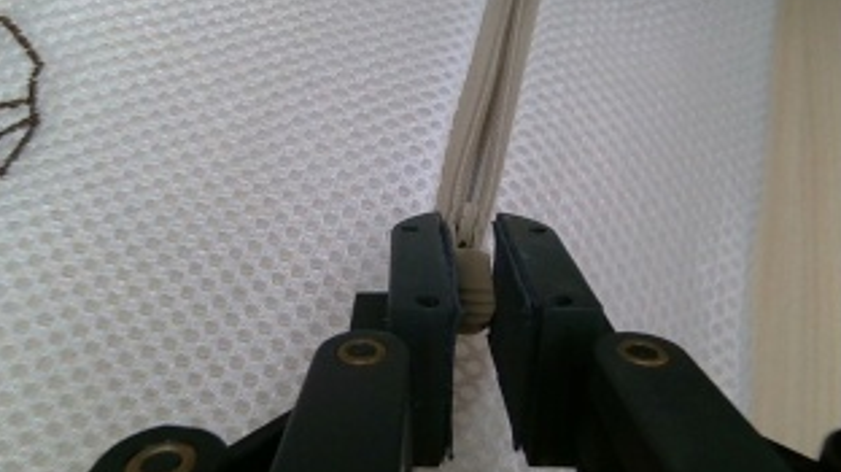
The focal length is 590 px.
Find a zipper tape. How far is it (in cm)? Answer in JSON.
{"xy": [500, 74], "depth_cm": 16.0}
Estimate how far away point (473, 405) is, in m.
0.13
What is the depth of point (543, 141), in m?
0.16
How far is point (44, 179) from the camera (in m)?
0.13
